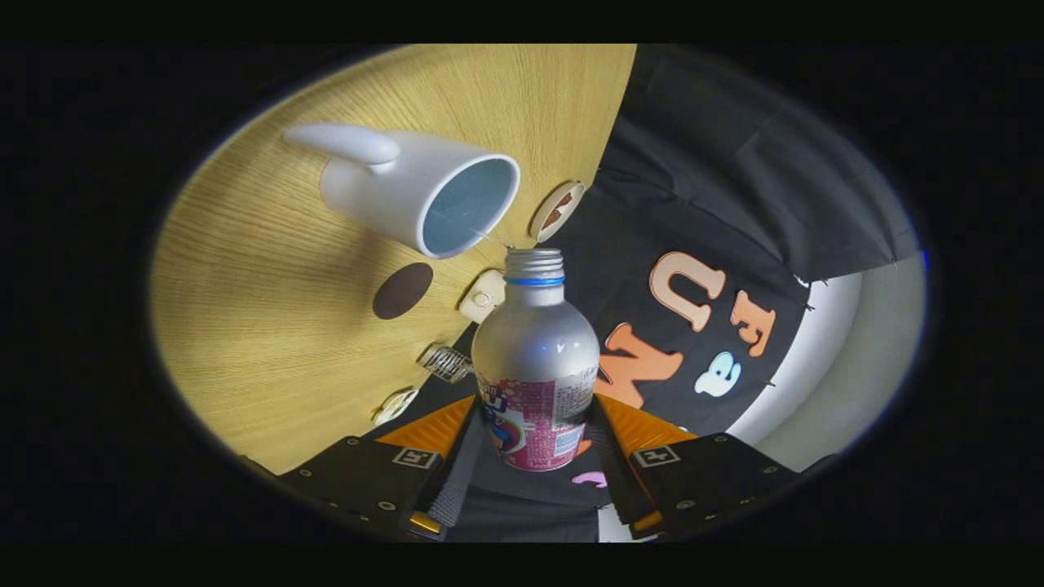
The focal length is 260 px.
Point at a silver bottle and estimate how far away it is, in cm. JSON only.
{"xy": [534, 350], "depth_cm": 10.6}
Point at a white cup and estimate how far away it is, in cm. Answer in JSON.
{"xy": [424, 191], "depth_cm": 9.9}
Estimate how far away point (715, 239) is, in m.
0.63
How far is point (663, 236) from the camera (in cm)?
66.1
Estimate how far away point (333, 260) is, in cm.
15.8
